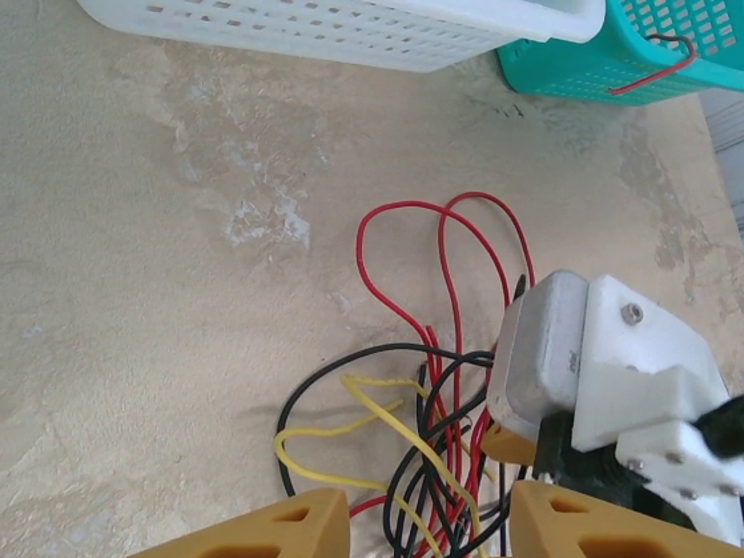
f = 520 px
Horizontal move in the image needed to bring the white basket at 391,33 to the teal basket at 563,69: right.
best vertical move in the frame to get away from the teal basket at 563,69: down
